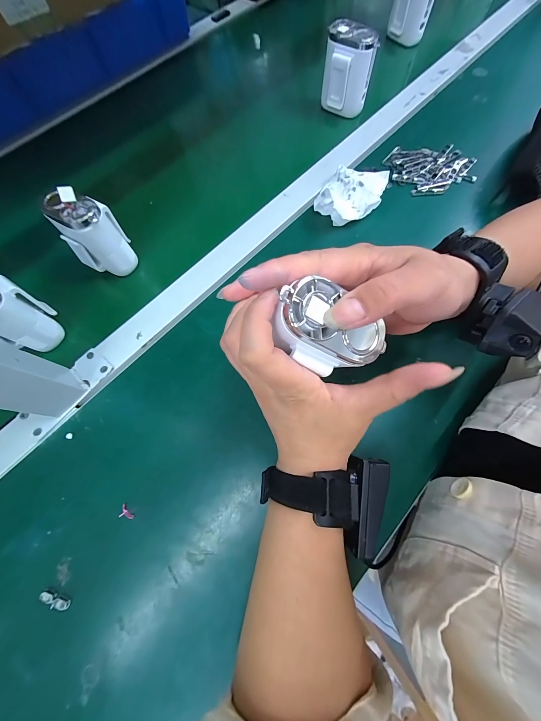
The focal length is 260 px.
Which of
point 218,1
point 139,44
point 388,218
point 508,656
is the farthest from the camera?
point 218,1

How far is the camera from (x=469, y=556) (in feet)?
0.501

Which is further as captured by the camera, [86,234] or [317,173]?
[317,173]

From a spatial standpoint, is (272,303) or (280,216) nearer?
(272,303)

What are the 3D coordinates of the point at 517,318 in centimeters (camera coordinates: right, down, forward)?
(15.6, -2.7, 16.5)

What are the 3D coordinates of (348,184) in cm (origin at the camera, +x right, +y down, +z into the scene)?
(10.1, -22.5, 33.5)

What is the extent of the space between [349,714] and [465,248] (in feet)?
0.941

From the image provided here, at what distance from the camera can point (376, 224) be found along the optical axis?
334 mm

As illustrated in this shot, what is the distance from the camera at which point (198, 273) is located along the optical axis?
32.3 cm

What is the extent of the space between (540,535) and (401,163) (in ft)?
1.445

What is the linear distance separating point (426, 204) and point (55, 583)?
1.878ft

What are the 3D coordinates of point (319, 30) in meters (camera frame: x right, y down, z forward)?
(0.106, -0.717, 0.567)

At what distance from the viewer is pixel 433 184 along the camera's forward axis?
1.165 ft

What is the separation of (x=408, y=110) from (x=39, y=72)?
566mm

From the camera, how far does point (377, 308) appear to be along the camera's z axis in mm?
136

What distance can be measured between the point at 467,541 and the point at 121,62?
813mm

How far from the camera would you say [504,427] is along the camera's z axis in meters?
0.181

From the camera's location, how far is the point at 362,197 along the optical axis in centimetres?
33.0

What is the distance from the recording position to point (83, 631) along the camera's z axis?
0.686 feet

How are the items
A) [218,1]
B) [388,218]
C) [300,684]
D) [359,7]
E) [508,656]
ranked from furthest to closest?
[359,7] > [218,1] > [388,218] > [300,684] > [508,656]

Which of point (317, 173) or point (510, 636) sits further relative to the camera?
point (317, 173)

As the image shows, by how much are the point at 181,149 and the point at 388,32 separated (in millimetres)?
451

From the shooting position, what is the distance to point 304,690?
0.480 ft
